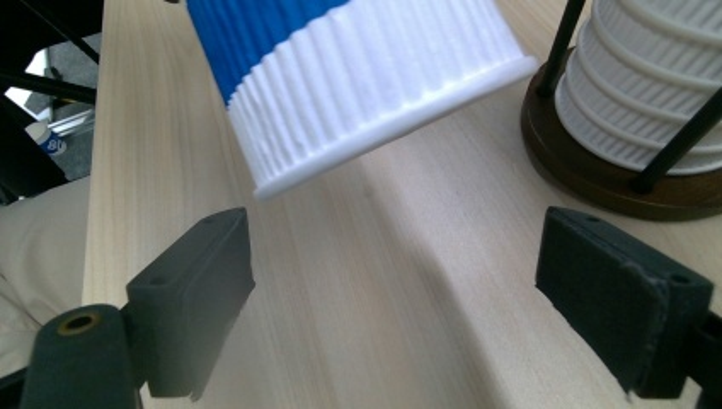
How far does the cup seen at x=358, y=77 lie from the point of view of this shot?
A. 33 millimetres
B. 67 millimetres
B. 67 millimetres
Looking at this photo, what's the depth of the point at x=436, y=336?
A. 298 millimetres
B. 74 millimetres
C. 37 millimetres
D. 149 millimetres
D. 149 millimetres
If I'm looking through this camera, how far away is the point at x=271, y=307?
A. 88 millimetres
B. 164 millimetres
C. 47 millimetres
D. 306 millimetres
B. 164 millimetres
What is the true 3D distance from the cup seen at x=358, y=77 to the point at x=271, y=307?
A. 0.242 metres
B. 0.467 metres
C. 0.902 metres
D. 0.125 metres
D. 0.125 metres
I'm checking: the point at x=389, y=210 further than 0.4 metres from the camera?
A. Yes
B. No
B. No
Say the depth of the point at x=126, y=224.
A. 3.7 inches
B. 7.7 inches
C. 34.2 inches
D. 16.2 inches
B. 7.7 inches
